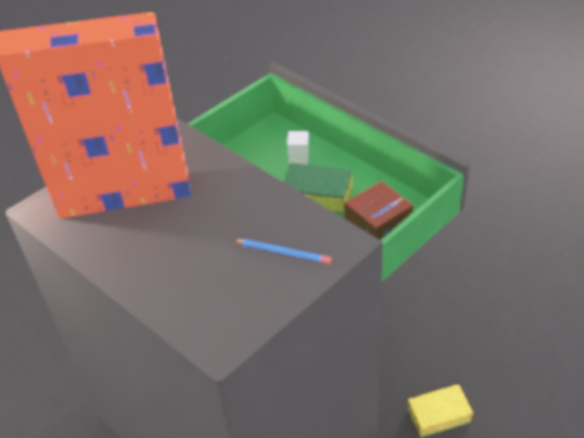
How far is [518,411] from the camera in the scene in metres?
1.571

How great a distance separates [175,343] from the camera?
1.043 m

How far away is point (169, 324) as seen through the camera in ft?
3.498

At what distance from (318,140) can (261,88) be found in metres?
0.144

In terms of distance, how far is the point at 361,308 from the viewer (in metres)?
1.201

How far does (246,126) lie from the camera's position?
1.531 m

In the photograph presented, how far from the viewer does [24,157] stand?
2.249 m

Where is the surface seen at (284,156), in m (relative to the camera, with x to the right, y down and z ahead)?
(-0.012, -0.115, 1.473)

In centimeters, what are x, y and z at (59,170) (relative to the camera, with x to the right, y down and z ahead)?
(-32.7, -6.8, 116.6)

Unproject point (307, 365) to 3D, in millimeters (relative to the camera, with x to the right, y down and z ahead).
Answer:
(22, 215, 1155)

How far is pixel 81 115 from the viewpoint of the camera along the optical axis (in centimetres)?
111.0

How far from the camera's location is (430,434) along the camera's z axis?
60.81 inches

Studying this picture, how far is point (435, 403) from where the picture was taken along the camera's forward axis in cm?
155.6

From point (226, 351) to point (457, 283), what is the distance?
929mm
